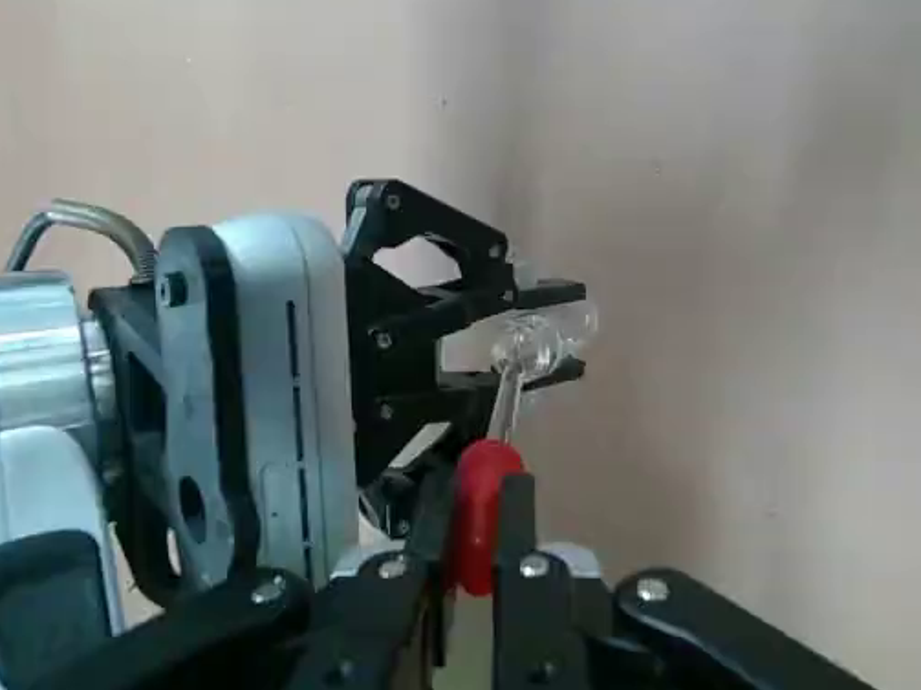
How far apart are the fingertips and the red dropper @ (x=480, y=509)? 0.015 m.
